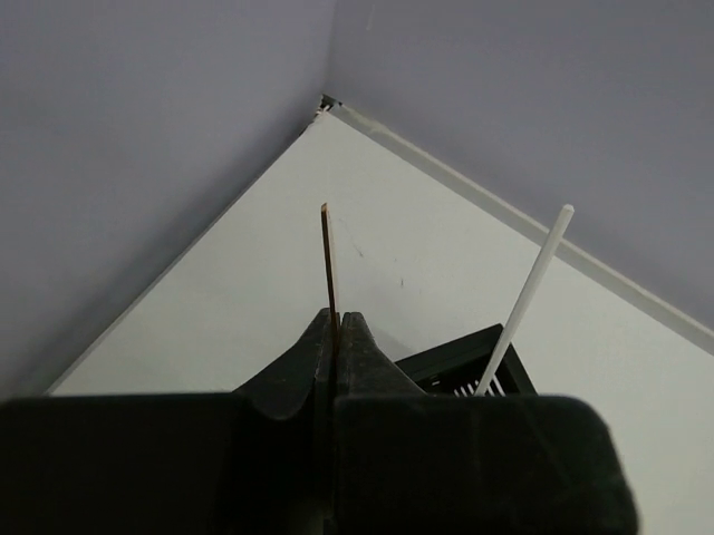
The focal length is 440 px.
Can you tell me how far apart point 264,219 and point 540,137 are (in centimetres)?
28.6

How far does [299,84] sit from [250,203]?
0.143 metres

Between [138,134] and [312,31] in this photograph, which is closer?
[138,134]

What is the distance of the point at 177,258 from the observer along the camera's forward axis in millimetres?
402

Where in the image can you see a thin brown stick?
(327, 245)

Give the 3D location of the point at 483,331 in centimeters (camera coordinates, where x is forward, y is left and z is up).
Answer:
(28.1, -7.9, -3.7)

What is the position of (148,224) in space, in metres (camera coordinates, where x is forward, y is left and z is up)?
(0.370, 0.180, 0.042)

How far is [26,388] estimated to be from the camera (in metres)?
0.340

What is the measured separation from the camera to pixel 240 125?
408 mm

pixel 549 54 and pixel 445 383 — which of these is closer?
pixel 445 383

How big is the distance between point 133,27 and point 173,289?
0.211 meters

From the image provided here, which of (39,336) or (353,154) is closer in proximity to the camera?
(39,336)

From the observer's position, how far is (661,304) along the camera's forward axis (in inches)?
19.69

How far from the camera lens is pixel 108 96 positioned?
257 mm

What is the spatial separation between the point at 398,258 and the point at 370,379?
359mm

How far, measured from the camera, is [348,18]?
441 millimetres

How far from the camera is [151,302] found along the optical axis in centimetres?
37.6

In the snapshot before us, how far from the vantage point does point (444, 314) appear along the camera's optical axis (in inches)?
16.74
